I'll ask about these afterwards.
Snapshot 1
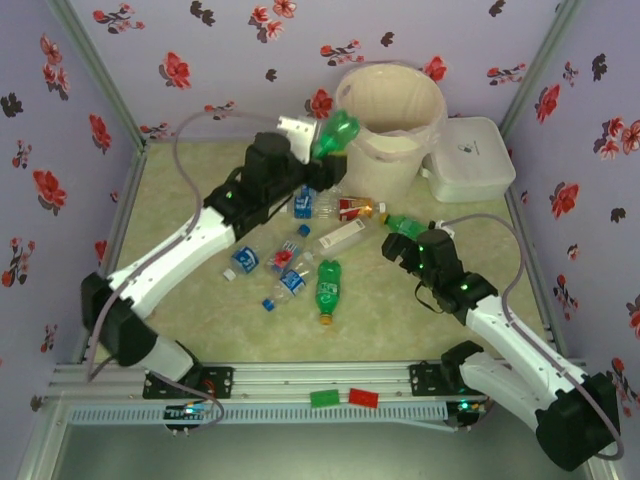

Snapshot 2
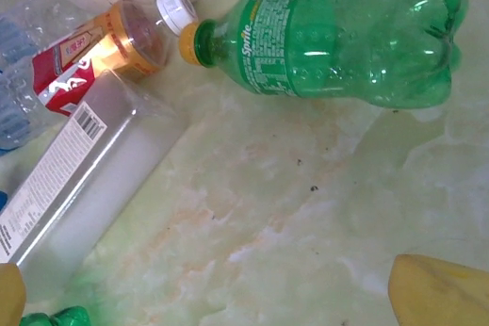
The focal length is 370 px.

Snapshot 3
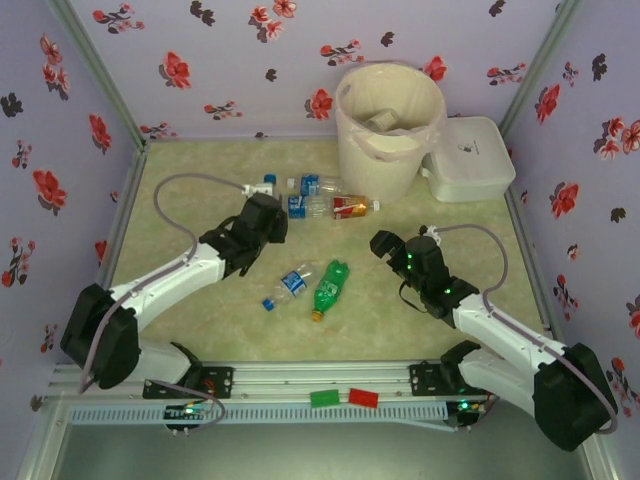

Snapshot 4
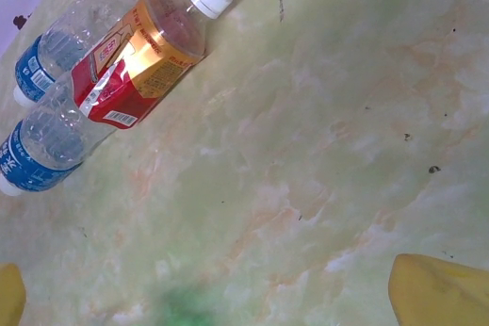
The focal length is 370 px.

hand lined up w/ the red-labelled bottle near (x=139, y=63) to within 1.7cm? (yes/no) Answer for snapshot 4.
No
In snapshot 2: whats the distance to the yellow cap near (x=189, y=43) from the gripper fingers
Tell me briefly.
18cm, roughly.
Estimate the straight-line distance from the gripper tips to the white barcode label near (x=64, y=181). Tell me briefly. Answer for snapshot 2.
Estimated at 17cm.
